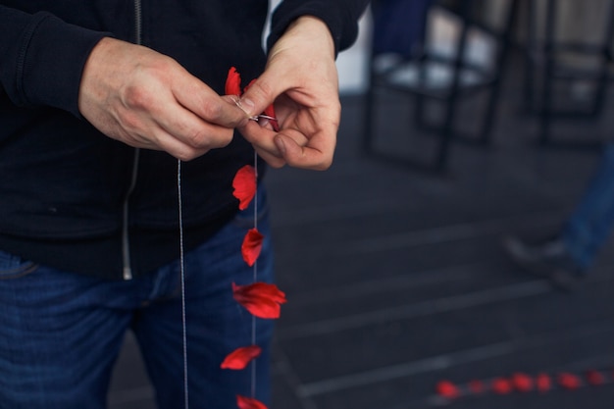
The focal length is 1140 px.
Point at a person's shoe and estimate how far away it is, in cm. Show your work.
Location: (544, 261)
Edge pixels: (503, 240), (579, 279)
Size in pixels = sqrt((579 - 503)^2 + (279 - 240)^2) = 85 px
Actual size ≈ 22.1 cm
Depth = focal length * actual size / size in pixels = 1140 * 22.1 / 85 = 296.4 cm
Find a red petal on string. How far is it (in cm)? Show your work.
Location: (260, 299)
Edge pixels: (232, 290), (284, 302)
Size in pixels = sqrt((284 - 232)^2 + (302 - 290)^2) = 53 px
Actual size ≈ 6.5 cm
Depth = focal length * actual size / size in pixels = 1140 * 6.5 / 53 = 139.8 cm
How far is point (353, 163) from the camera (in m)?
3.834
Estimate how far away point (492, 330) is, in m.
2.704
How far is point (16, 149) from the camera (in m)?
1.279
